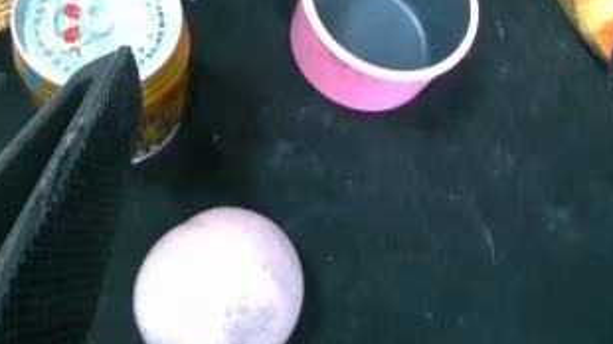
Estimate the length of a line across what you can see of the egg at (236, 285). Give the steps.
Actual span ≈ 6.7 cm
Edges: (141, 334), (296, 256)
Apparent span = √((296 − 141)² + (334 − 256)²) = 174 px
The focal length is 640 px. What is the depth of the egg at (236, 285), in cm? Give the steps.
Depth = focal length × actual span / apparent span = 640 × 6.7 / 174 = 24.6 cm
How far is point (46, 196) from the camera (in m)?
0.085
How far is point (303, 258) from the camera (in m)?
0.303
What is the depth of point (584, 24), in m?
0.379
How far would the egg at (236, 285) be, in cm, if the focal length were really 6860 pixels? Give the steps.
Depth = focal length × actual span / apparent span = 6860 × 6.7 / 174 = 264.1 cm
